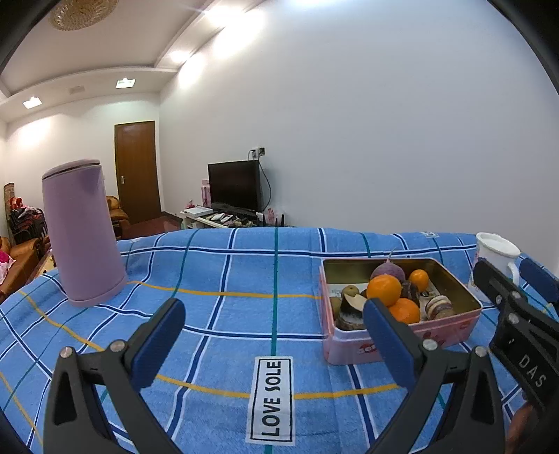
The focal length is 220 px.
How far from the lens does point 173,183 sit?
10.946 ft

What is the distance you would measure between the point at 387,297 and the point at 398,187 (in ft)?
3.71

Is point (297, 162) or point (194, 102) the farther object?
point (194, 102)

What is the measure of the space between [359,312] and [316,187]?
54.27 inches

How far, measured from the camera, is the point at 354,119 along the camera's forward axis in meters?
1.14

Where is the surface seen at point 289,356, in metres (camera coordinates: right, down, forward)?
(0.016, 0.118, 0.193)

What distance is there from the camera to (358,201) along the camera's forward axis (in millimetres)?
1289

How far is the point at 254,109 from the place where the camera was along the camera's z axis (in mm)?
1686

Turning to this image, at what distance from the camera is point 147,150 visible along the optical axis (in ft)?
11.46

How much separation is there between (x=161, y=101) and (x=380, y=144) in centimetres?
423.3

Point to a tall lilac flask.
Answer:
(82,234)

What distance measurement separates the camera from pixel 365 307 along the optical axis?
0.10 m

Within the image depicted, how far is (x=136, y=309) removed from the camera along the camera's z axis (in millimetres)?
247

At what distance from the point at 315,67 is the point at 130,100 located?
390.4cm

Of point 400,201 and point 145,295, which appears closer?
point 145,295

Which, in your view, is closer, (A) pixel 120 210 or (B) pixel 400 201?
(B) pixel 400 201

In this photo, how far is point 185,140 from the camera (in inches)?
107.33

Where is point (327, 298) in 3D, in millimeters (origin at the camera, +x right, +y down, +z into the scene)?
(57, 63, 214)
